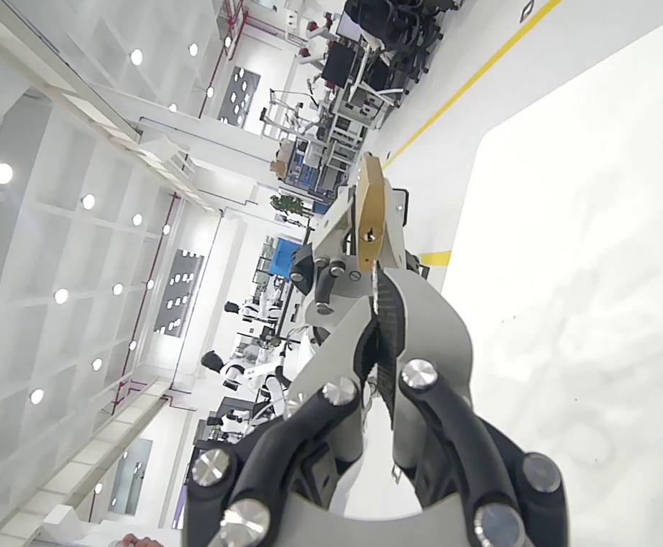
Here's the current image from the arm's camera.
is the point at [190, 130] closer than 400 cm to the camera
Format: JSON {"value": false}
